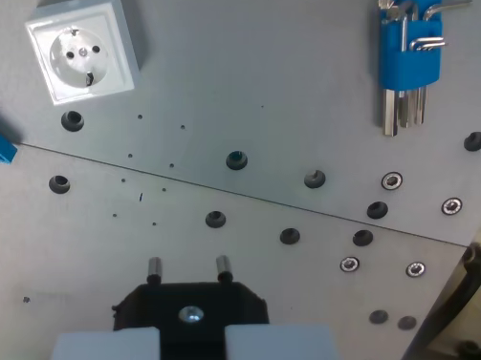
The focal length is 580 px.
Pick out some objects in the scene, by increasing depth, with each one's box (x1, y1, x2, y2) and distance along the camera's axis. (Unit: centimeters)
metal hex key: [404, 2, 420, 127], 45.2 cm
metal hex key: [395, 13, 410, 128], 45.7 cm

